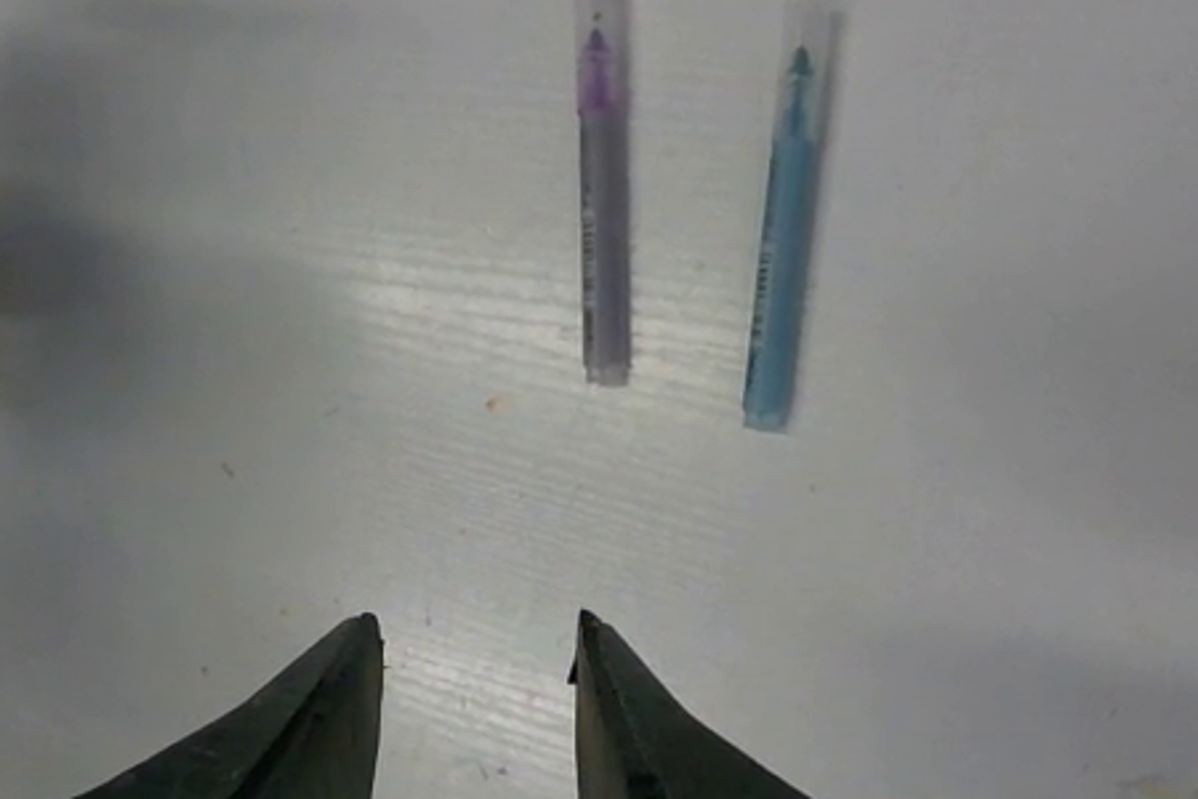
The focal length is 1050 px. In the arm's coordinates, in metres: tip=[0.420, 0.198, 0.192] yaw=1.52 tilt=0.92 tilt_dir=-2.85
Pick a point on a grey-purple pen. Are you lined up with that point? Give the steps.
Grey-purple pen: at (605, 1)
Going straight down, the gripper lands at: (745, 560)
Offset right in the picture ~ -0.041 m
Offset up in the picture ~ 0.168 m
Picture right, in the arm's axes = (cos(yaw), sin(yaw)) = (cos(1.52), sin(1.52)) = (0.051, 0.999)
Picture up, in the arm's axes = (-sin(yaw), cos(yaw)) = (-0.999, 0.051)
Move = offset right * picture right + offset up * picture up = -0.041 * (0.051, 0.999) + 0.168 * (-0.999, 0.051) = (-0.170, -0.032) m
New position = tip + move = (0.420, 0.198) + (-0.170, -0.032) = (0.250, 0.166) m
Distance to move = sqrt((-0.170)**2 + (-0.032)**2) = 0.173 m
Lined up (within 0.02 m)? 0.173 >= 0.02, so no
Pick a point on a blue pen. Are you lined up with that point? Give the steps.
Blue pen: at (784, 267)
Going straight down, the gripper lands at: (745, 560)
Offset right in the picture ~ 0.013 m
Offset up in the picture ~ 0.083 m
Picture right, in the arm's axes = (cos(yaw), sin(yaw)) = (cos(1.52), sin(1.52)) = (0.051, 0.999)
Picture up, in the arm's axes = (-sin(yaw), cos(yaw)) = (-0.999, 0.051)
Move = offset right * picture right + offset up * picture up = 0.013 * (0.051, 0.999) + 0.083 * (-0.999, 0.051) = (-0.082, 0.017) m
New position = tip + move = (0.420, 0.198) + (-0.082, 0.017) = (0.338, 0.215) m
Distance to move = sqrt((-0.082)**2 + 0.017**2) = 0.084 m
Lined up (within 0.02 m)? 0.084 >= 0.02, so no
